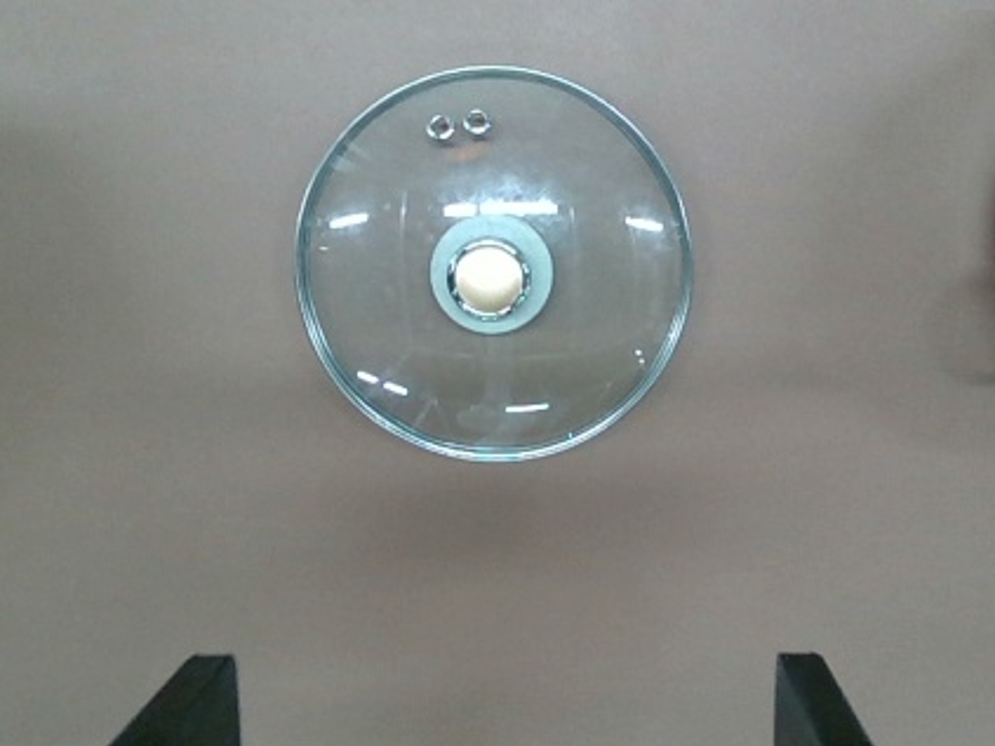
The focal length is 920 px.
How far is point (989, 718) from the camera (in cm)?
62.7
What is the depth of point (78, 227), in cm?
54.0
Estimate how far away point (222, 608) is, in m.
0.586
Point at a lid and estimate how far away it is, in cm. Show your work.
Pixel: (495, 238)
Edges: (297, 263), (690, 263)
Apparent size = 690 − 297 = 393 px
True size ≈ 23.8 cm
Depth = focal length × true size ÷ apparent size = 920 × 23.8 ÷ 393 = 55.7 cm
